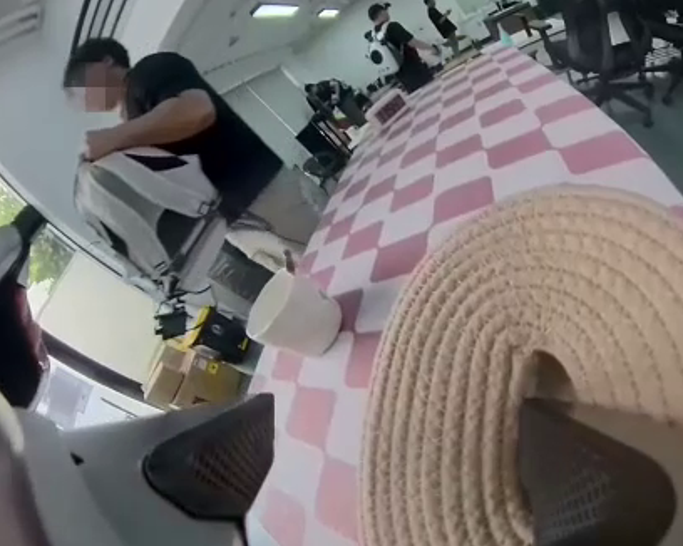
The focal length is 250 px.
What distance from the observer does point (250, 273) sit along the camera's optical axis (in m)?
2.412

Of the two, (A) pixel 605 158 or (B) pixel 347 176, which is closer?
(A) pixel 605 158

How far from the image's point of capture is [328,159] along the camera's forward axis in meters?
4.177

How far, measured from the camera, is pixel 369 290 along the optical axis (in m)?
0.322

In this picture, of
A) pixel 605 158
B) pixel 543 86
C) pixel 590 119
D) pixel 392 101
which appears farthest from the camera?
pixel 392 101

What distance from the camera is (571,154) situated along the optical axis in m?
0.193

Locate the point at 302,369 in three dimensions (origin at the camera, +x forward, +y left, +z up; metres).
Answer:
(0.332, 0.055, -0.128)

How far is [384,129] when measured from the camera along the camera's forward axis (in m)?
0.734

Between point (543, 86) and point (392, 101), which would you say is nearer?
point (543, 86)

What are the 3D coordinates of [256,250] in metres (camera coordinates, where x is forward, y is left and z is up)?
(1.078, 0.359, 0.095)

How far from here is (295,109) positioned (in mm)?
5266

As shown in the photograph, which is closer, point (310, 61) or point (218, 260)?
point (218, 260)

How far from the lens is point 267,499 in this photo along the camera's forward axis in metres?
0.246

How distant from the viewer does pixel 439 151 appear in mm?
404

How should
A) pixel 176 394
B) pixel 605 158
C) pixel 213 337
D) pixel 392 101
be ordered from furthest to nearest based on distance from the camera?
pixel 213 337 > pixel 176 394 > pixel 392 101 > pixel 605 158

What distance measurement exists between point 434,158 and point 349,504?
1.610 feet

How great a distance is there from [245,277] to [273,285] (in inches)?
88.90

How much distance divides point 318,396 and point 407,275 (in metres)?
0.174

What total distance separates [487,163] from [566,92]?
0.199 metres

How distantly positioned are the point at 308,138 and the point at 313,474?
5011 millimetres

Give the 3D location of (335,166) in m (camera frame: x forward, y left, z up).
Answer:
(4.320, 0.143, 1.861)

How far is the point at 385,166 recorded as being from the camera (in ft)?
1.744

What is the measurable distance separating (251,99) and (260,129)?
80.0 centimetres
